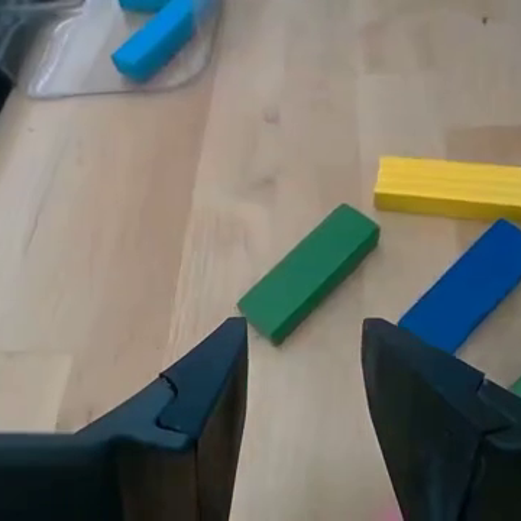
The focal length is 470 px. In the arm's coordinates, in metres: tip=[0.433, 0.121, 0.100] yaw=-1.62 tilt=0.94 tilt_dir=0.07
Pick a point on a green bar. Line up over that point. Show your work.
Green bar: at (310, 271)
Going straight down, the gripper lands at: (327, 443)
Error right in the image ≈ -0.002 m
Error up in the image ≈ 0.073 m
Image right, in the arm's axes = (cos(yaw), sin(yaw)) = (cos(-1.62), sin(-1.62)) = (-0.049, -0.999)
Image up, in the arm's axes = (-sin(yaw), cos(yaw)) = (0.999, -0.049)
Move = error right × image right + error up × image up = -0.002 × (-0.049, -0.999) + 0.073 × (0.999, -0.049) = (0.073, -0.002) m
Target = tip + move = (0.433, 0.121) + (0.073, -0.002) = (0.506, 0.119) m
Distance to move = √(0.073² + (-0.002)²) = 0.073 m
Lined up before the move (within 0.02 m)? 0.073 ≥ 0.02, so no
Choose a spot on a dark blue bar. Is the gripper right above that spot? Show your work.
Dark blue bar: at (472, 284)
Going straight down, the gripper lands at: (327, 443)
Error right in the image ≈ 0.068 m
Error up in the image ≈ 0.060 m
Image right, in the arm's axes = (cos(yaw), sin(yaw)) = (cos(-1.62), sin(-1.62)) = (-0.049, -0.999)
Image up, in the arm's axes = (-sin(yaw), cos(yaw)) = (0.999, -0.049)
Move = error right × image right + error up × image up = 0.068 × (-0.049, -0.999) + 0.060 × (0.999, -0.049) = (0.057, -0.071) m
Target = tip + move = (0.433, 0.121) + (0.057, -0.071) = (0.490, 0.050) m
Distance to move = √(0.057² + (-0.071)²) = 0.091 m
Lined up (within 0.02 m)? 0.091 ≥ 0.02, so no
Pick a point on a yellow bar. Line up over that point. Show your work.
Yellow bar: at (455, 185)
Going straight down, the gripper lands at: (327, 443)
Error right in the image ≈ 0.071 m
Error up in the image ≈ 0.112 m
Image right, in the arm's axes = (cos(yaw), sin(yaw)) = (cos(-1.62), sin(-1.62)) = (-0.049, -0.999)
Image up, in the arm's axes = (-sin(yaw), cos(yaw)) = (0.999, -0.049)
Move = error right × image right + error up × image up = 0.071 × (-0.049, -0.999) + 0.112 × (0.999, -0.049) = (0.108, -0.076) m
Target = tip + move = (0.433, 0.121) + (0.108, -0.076) = (0.541, 0.045) m
Distance to move = √(0.108² + (-0.076)²) = 0.132 m
Lined up before the move (within 0.02 m)? 0.132 ≥ 0.02, so no
